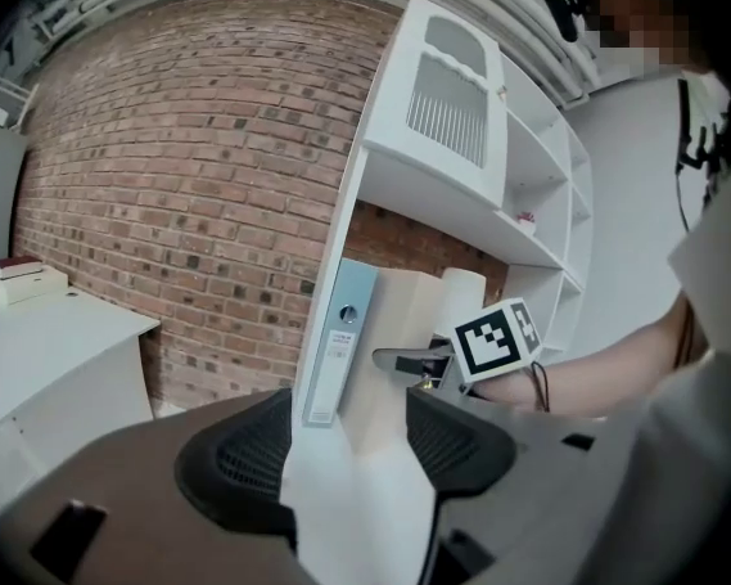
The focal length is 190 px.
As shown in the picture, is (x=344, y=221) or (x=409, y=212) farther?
(x=409, y=212)

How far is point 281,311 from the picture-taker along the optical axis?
22.75 inches

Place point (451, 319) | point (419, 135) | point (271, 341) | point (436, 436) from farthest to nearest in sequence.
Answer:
1. point (271, 341)
2. point (451, 319)
3. point (419, 135)
4. point (436, 436)

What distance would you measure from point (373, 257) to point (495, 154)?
0.432 m

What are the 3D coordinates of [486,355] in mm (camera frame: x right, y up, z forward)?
(117, -60, 168)

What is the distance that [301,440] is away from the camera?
283mm

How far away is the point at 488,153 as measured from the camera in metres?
0.317

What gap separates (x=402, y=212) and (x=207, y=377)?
0.867m

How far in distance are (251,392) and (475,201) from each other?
0.878 meters

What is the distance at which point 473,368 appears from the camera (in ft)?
0.568

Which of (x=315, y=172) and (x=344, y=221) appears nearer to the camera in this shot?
(x=344, y=221)

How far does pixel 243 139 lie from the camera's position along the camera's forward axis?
0.441 metres

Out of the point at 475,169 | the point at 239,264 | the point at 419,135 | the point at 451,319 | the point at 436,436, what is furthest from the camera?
the point at 239,264

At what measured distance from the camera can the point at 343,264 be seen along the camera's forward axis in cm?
28.5

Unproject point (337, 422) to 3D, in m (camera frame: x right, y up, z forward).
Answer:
(-0.054, -0.270, 0.355)

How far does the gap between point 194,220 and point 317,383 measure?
601mm

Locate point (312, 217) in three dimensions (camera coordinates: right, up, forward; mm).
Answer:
(-158, 228, 553)

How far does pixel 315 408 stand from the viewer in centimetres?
31.3

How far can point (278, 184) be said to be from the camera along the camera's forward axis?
50.4 cm

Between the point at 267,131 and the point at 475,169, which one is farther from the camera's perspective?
the point at 267,131

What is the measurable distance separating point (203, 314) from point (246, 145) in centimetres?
55.8

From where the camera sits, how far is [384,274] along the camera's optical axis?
1.037ft

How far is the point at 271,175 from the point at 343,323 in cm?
51.1
